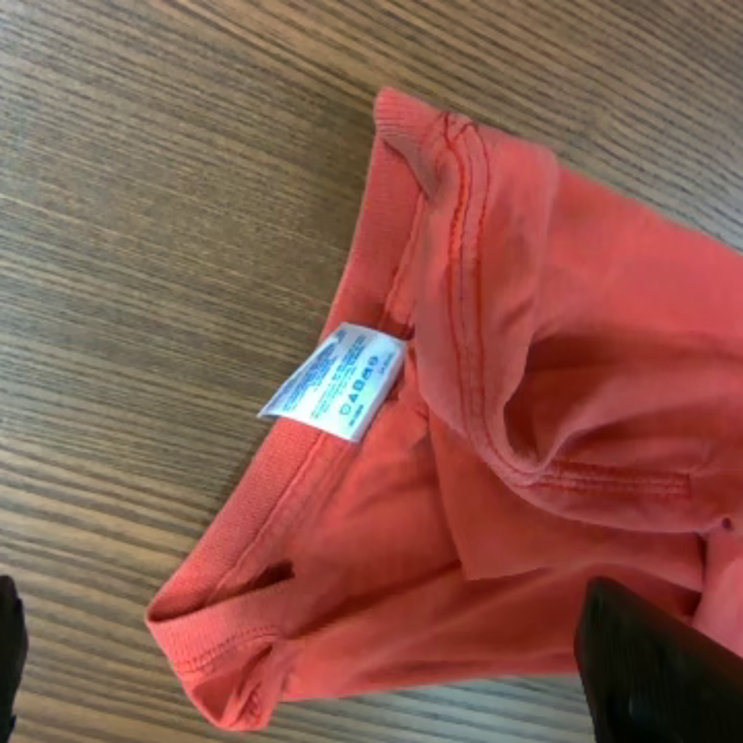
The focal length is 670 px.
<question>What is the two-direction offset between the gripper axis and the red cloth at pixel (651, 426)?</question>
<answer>right by 10.3 centimetres, down by 2.9 centimetres</answer>
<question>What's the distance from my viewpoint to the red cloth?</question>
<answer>about 19.8 centimetres</answer>
